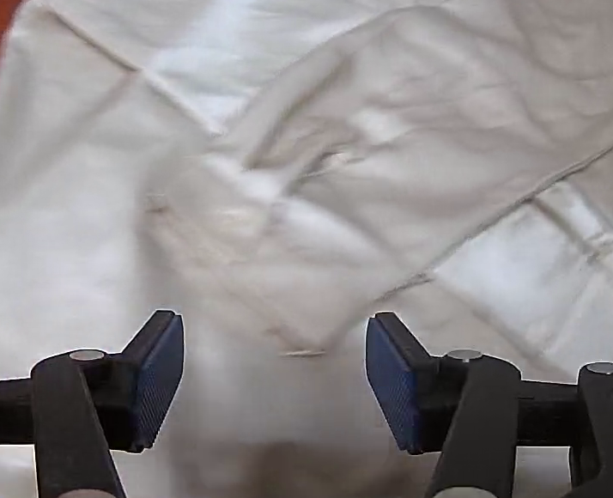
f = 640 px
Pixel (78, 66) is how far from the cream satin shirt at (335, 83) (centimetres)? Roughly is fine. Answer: Just about 15 centimetres.
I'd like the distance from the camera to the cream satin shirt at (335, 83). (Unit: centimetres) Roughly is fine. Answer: The depth is 36 centimetres.
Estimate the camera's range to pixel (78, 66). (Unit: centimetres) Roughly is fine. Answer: It's roughly 34 centimetres from the lens.
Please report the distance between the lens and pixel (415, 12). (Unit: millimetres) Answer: Around 406 millimetres.
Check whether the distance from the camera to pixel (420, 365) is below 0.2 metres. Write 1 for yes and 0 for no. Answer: 1
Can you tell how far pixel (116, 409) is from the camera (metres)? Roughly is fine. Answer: 0.10 metres, roughly.
